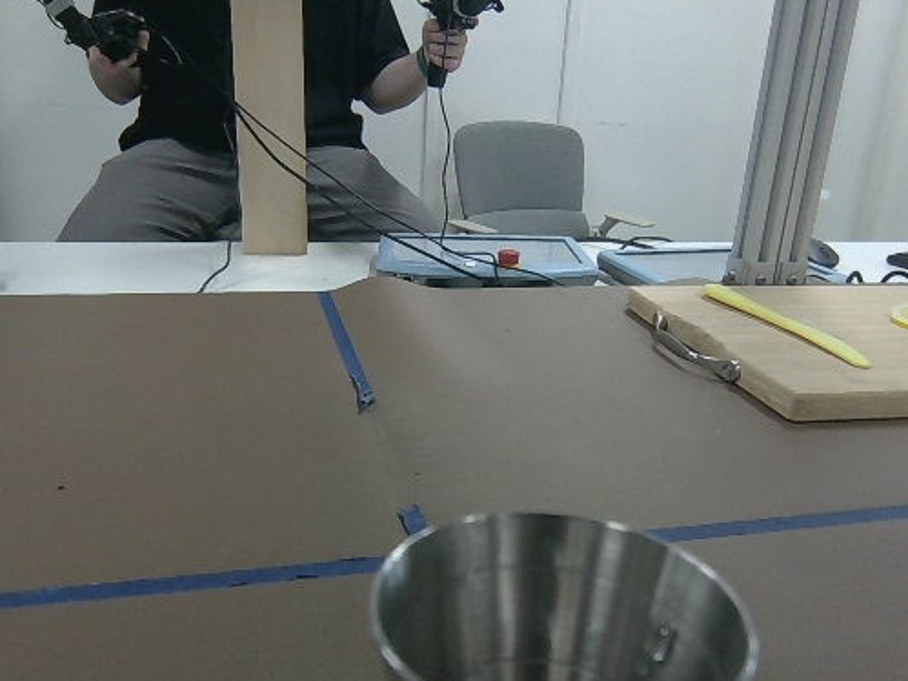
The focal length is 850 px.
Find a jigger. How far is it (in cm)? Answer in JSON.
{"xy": [568, 656], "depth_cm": 13.0}
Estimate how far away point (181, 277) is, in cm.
111.2
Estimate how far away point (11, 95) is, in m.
2.161
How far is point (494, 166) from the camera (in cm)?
239.9
